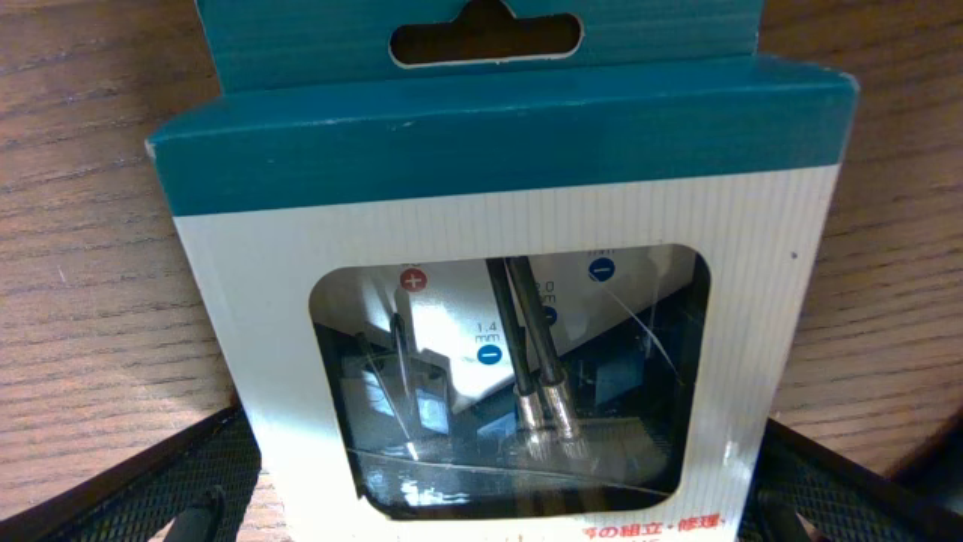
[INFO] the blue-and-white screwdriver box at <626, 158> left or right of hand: right
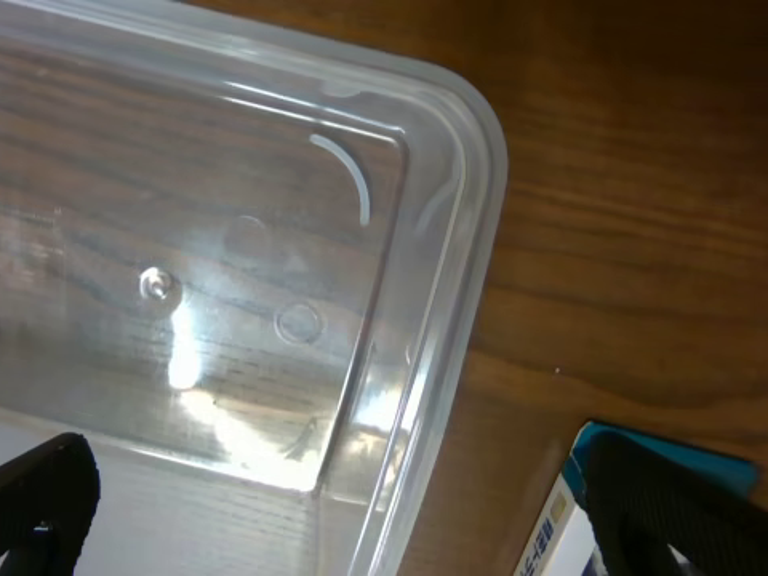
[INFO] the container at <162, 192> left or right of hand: left
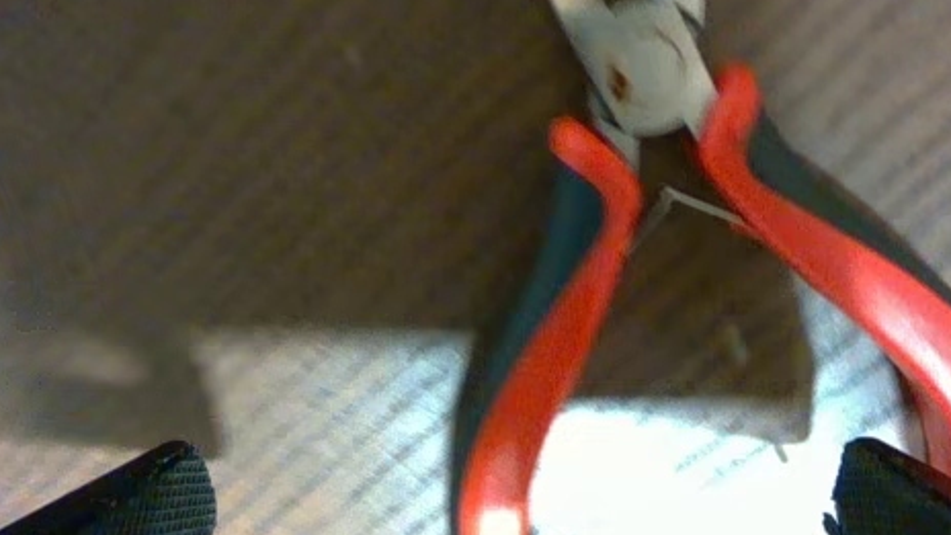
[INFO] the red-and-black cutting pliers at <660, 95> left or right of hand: right
